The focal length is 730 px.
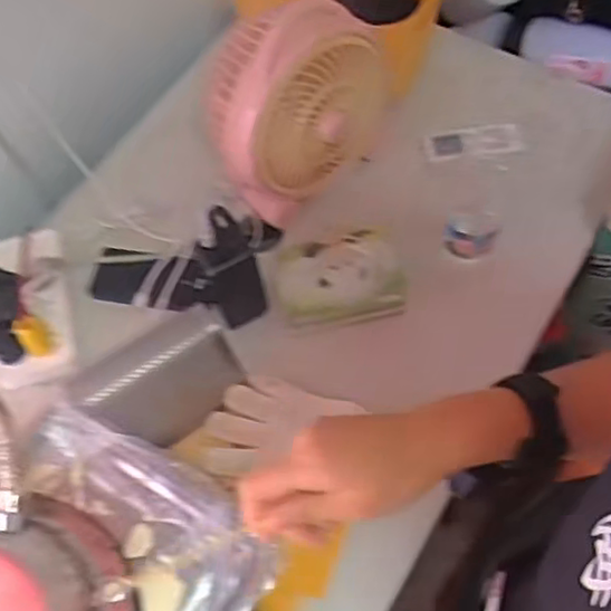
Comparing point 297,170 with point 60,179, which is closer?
point 297,170

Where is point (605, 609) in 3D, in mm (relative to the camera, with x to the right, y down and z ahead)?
(137, 139, 326)

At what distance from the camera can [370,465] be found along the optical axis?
1.416 ft

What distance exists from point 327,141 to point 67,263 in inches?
12.87

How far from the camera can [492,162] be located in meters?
0.890

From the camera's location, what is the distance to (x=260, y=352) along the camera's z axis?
2.709 feet

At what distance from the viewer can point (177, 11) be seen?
35.21 inches

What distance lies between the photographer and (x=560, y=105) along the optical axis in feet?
3.057

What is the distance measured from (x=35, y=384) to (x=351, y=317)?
14.03 inches

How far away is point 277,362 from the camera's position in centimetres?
83.1

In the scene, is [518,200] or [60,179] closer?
[518,200]

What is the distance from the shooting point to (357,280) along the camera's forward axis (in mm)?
775

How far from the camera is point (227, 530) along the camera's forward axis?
1.991 ft

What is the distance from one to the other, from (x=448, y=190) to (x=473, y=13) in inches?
10.65

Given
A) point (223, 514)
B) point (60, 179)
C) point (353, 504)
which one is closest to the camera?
point (353, 504)

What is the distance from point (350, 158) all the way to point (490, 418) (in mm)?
503

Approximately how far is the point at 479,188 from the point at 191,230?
0.358 meters

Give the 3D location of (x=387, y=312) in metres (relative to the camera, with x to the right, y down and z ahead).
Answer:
(0.091, 0.008, 0.814)

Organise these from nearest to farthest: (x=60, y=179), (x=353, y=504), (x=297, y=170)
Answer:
(x=353, y=504), (x=297, y=170), (x=60, y=179)

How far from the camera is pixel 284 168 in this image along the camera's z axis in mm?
826

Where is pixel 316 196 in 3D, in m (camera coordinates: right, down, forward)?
(0.014, -0.132, 0.884)

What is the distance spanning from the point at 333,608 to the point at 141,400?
0.942 ft

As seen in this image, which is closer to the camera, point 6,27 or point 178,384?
point 178,384
